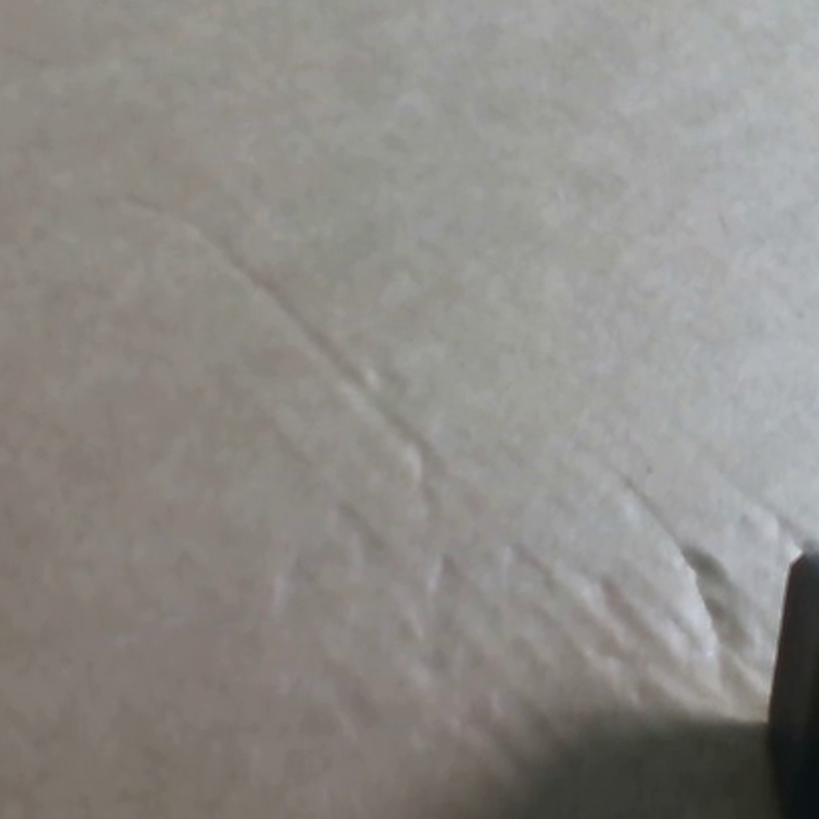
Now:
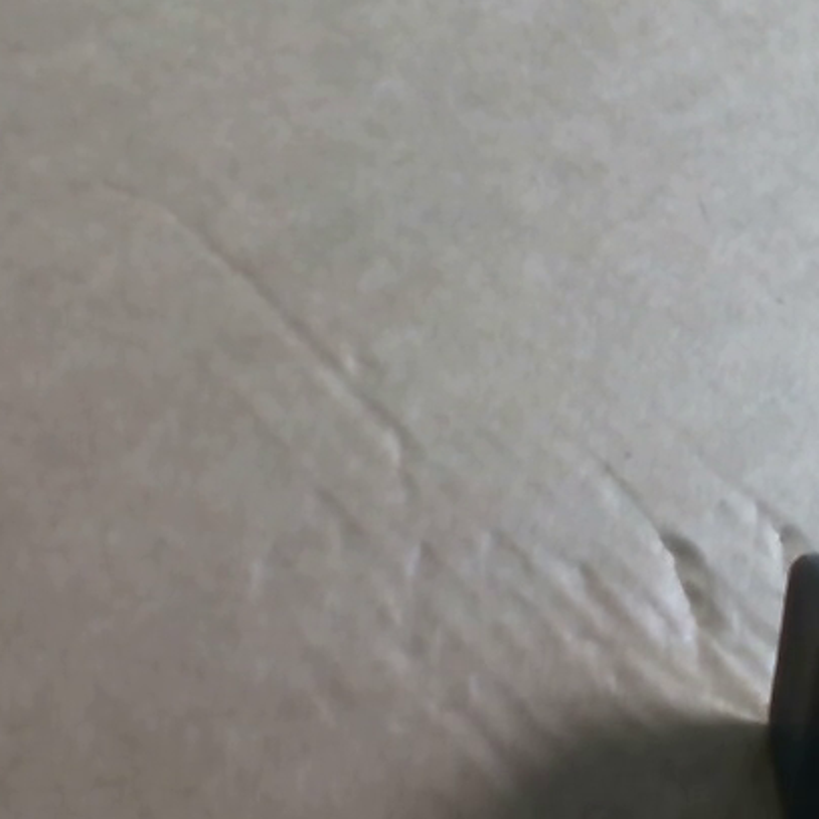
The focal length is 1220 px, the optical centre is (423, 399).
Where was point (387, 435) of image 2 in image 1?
[409, 450]
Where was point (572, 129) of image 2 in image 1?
[592, 144]
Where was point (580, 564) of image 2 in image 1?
[601, 579]
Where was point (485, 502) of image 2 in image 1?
[507, 516]
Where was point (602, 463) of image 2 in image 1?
[623, 478]
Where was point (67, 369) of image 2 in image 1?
[92, 383]
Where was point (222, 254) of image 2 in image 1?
[245, 269]
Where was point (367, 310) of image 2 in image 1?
[388, 325]
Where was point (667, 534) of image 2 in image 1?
[688, 549]
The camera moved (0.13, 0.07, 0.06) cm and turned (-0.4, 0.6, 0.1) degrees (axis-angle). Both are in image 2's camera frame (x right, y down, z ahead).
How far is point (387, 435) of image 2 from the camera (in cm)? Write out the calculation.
Match in image 1: (409, 450)
Lens distortion: small
Without the rotation = (409, 450) rotated by (0.4, -0.6, -0.1) degrees = (396, 442)
Parallax in x = 396 - 387 = 9 px, too small to triangulate
Depth by eye ~ 16.7 cm
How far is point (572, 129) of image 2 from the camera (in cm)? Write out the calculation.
Match in image 1: (592, 144)
Lens distortion: small
Without the rotation = (592, 144) rotated by (0.4, -0.6, -0.1) degrees = (579, 135)
Parallax in x = 579 - 572 = 7 px, too small to triangulate
Depth by eye ~ 21.2 cm
